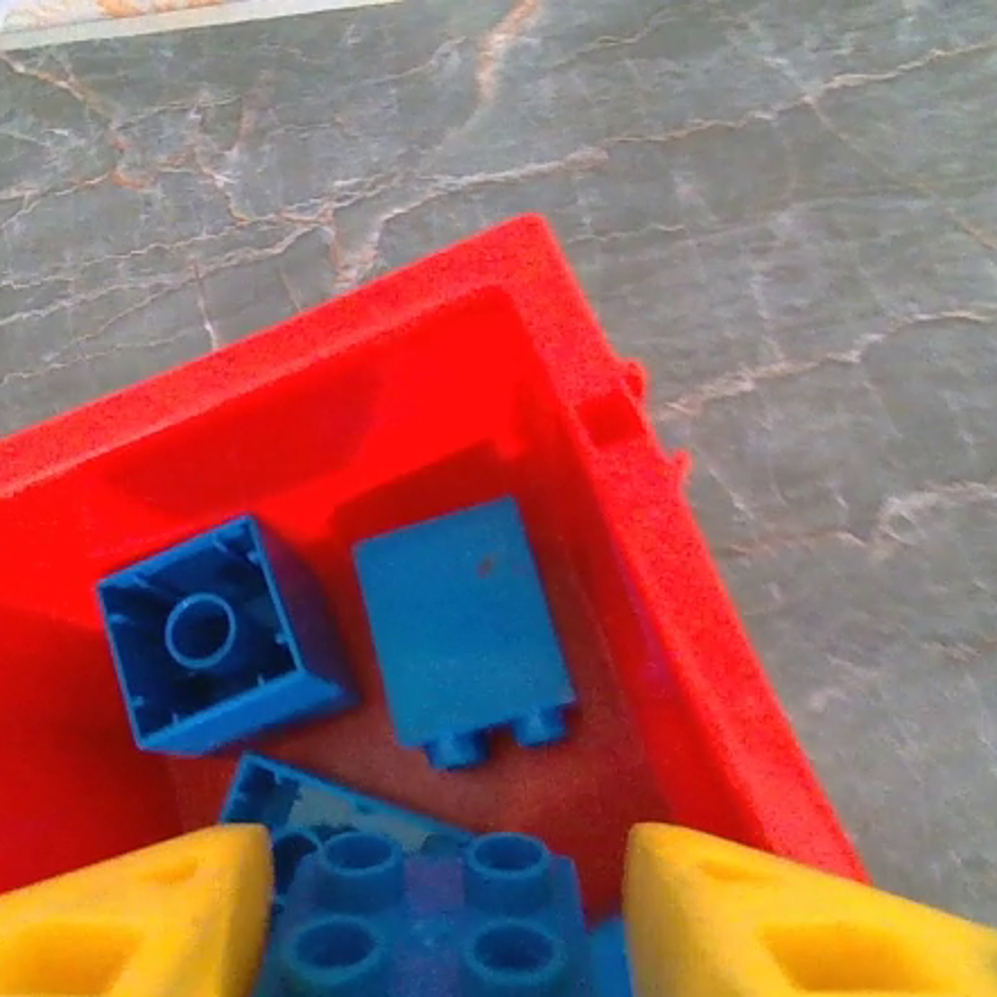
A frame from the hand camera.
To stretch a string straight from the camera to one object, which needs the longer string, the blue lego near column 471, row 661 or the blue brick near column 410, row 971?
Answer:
the blue lego
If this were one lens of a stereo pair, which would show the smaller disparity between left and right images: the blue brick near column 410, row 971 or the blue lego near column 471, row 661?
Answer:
the blue lego
